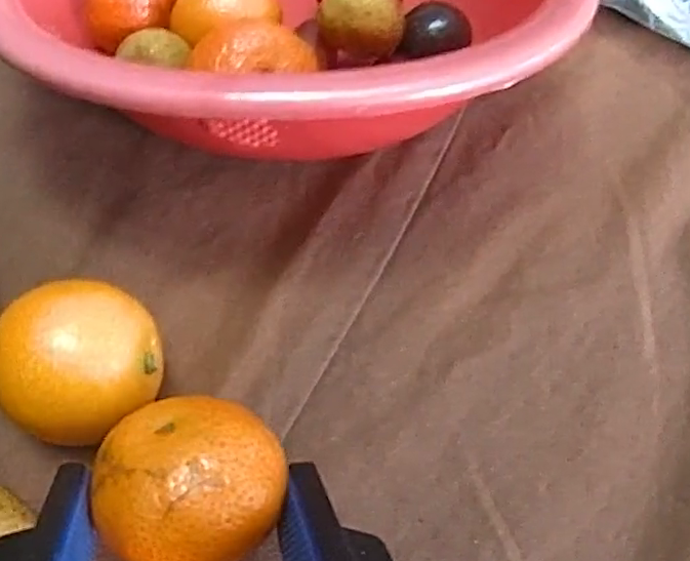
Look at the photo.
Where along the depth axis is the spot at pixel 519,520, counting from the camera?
125 mm
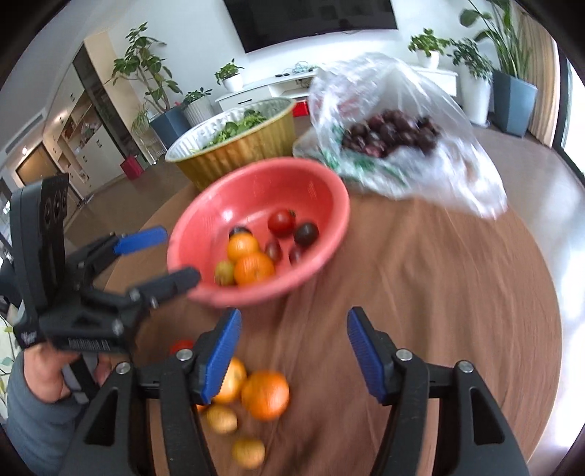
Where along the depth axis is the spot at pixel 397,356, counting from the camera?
70 mm
